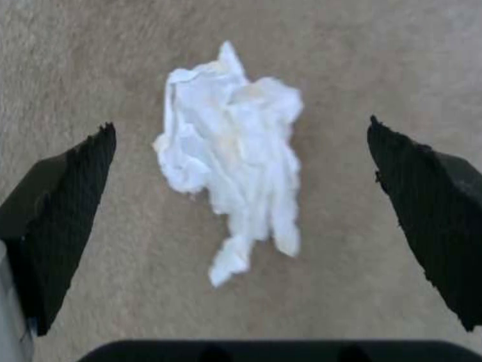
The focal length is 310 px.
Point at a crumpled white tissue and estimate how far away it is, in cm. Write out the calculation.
Location: (234, 154)
Edges: (169, 184), (290, 136)
Apparent size = √((290 − 169)² + (184 − 136)²) = 130 px
True size ≈ 8.4 cm
Depth = focal length × true size ÷ apparent size = 310 × 8.4 ÷ 130 = 20.0 cm
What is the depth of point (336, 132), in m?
0.211
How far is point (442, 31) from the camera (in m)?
0.220
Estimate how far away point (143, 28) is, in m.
0.214
